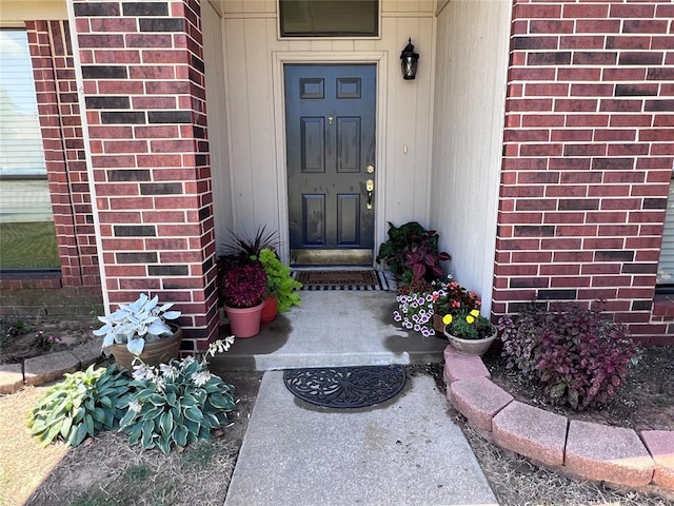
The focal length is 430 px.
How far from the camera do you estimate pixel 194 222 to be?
253cm

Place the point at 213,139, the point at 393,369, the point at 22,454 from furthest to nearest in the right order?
the point at 213,139, the point at 393,369, the point at 22,454

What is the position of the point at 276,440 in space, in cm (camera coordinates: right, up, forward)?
(-30, -92, 213)

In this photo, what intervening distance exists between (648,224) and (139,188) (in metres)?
2.98

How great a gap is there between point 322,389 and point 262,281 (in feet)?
2.80

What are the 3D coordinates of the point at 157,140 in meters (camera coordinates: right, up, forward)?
(-1.00, 0.63, 2.42)

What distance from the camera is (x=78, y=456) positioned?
2.05 m

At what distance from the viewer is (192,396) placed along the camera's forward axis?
2211 mm

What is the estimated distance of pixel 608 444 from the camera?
1.86 metres

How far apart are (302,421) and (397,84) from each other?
3058 mm

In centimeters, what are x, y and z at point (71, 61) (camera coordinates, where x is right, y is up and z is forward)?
(-194, 140, 318)

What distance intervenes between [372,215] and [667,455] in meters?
2.97

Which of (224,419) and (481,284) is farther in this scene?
(481,284)

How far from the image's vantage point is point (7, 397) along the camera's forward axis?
2484 millimetres

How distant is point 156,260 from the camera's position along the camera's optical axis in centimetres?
258

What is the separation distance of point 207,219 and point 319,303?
47.4 inches

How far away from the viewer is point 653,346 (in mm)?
2789

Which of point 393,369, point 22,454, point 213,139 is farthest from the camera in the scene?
point 213,139

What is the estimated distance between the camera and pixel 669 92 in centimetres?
241

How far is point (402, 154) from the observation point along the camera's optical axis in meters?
4.14

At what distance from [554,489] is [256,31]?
3.92 m

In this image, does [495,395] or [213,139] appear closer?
[495,395]

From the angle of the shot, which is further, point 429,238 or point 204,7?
point 429,238
